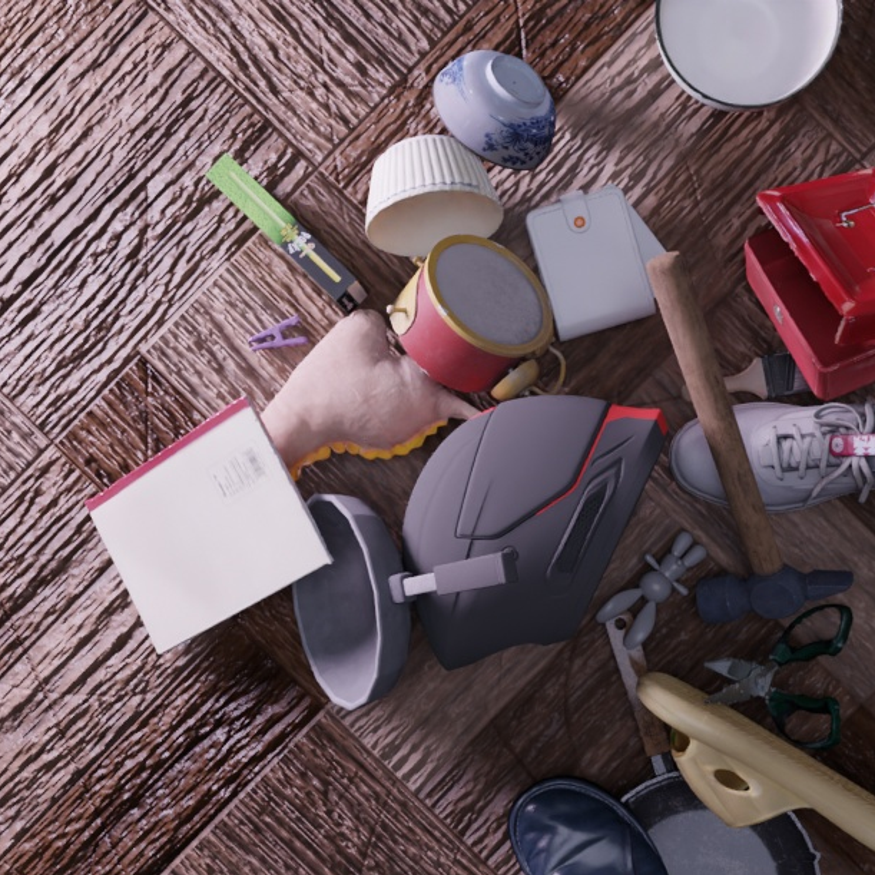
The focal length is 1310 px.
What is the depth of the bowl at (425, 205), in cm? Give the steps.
Edges: (365, 211), (503, 211)
Actual size ~ 11.5 cm
Apparent size = 503 - 365 = 138 px
Depth = focal length * actual size / apparent size = 1310 * 11.5 / 138 = 109.2 cm
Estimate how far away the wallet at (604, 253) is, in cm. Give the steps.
Edges: (578, 191), (616, 326)
Actual size ~ 12.0 cm
Apparent size = sqrt((616 - 578)**2 + (326 - 191)**2) = 140 px
Depth = focal length * actual size / apparent size = 1310 * 12.0 / 140 = 112.3 cm
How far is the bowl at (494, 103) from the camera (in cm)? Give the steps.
Edges: (436, 108), (555, 108)
Actual size ~ 9.8 cm
Apparent size = 555 - 436 = 119 px
Depth = focal length * actual size / apparent size = 1310 * 9.8 / 119 = 107.9 cm
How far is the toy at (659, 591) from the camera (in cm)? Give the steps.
Edges: (705, 549), (623, 643)
Actual size ~ 10.7 cm
Apparent size = sqrt((705 - 623)**2 + (643 - 549)**2) = 125 px
Depth = focal length * actual size / apparent size = 1310 * 10.7 / 125 = 112.1 cm
